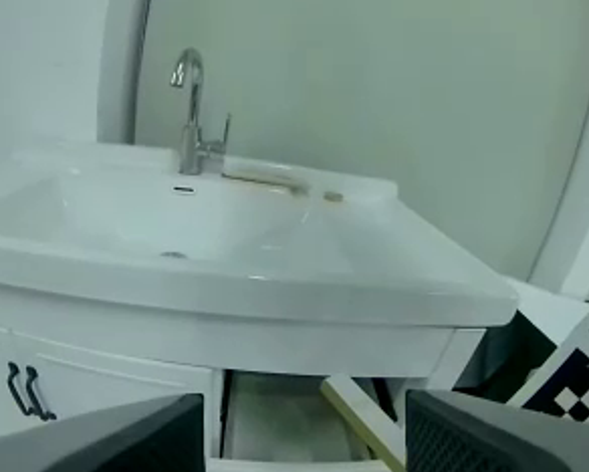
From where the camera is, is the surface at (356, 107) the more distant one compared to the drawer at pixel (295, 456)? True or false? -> true
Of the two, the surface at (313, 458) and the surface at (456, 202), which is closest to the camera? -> the surface at (313, 458)
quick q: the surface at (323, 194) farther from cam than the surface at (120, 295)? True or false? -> true
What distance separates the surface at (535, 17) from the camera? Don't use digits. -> twenty-seven inches
